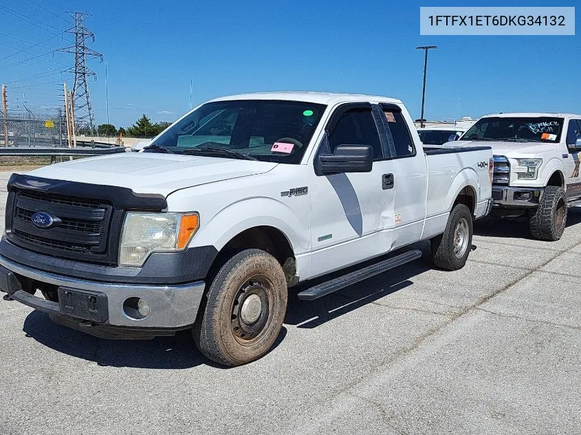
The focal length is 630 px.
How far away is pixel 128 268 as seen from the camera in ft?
12.6

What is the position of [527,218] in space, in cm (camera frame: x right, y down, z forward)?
(375, 2, 990)

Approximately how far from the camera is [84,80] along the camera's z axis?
60.3m

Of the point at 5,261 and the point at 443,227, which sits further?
the point at 443,227

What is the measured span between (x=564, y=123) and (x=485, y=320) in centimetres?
609

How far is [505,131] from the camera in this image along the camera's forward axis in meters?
10.8

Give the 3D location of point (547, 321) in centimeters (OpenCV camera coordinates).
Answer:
(231, 93, 562)

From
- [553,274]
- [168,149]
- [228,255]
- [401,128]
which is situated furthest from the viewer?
[553,274]

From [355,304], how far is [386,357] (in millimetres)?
1400

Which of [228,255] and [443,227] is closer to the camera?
[228,255]

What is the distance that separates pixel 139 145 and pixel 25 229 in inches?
69.9

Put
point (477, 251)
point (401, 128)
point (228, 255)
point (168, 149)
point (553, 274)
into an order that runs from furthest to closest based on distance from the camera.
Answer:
1. point (477, 251)
2. point (553, 274)
3. point (401, 128)
4. point (168, 149)
5. point (228, 255)

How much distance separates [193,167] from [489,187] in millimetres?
4890

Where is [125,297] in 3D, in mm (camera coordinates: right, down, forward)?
(-1001, 484, 3797)

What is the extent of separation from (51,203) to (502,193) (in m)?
7.19

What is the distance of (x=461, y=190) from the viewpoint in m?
7.35

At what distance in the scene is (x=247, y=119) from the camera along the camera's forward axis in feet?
17.9

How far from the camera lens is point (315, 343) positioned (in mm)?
4871

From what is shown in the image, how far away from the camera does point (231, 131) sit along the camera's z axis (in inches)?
213

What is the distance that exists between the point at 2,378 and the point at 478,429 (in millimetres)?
2990

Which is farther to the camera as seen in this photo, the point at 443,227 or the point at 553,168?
the point at 553,168

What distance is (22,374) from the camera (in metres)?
4.13

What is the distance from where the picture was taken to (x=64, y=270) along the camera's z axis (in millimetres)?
3959
